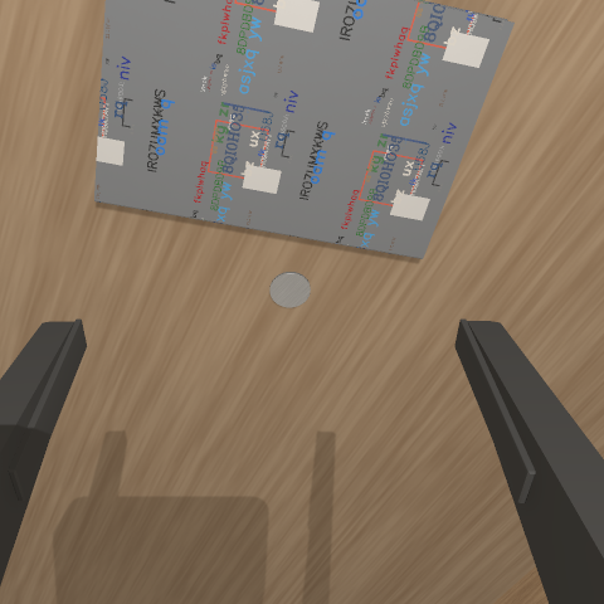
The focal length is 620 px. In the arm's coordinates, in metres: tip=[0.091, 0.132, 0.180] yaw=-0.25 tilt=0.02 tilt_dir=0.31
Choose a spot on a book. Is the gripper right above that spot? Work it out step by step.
Book: at (293, 113)
Where the gripper would land: (263, 97)
Gap right in the picture: about 0.016 m
Gap up in the picture: about -0.008 m
Picture right, in the arm's axes = (cos(yaw), sin(yaw)) = (cos(-0.25), sin(-0.25)) = (0.969, -0.247)
Picture up, in the arm's axes = (-sin(yaw), cos(yaw)) = (0.247, 0.969)
Move = gap right * picture right + gap up * picture up = 0.016 * (0.969, -0.247) + (-0.008) * (0.247, 0.969) = (0.014, -0.012) m
Goal = tip + move = (0.091, 0.132) + (0.014, -0.012) = (0.105, 0.120) m
Distance to move = sqrt(0.014^2 + (-0.012)^2) = 0.018 m
Lined up (within 0.02 m)? 0.018 < 0.02, so yes
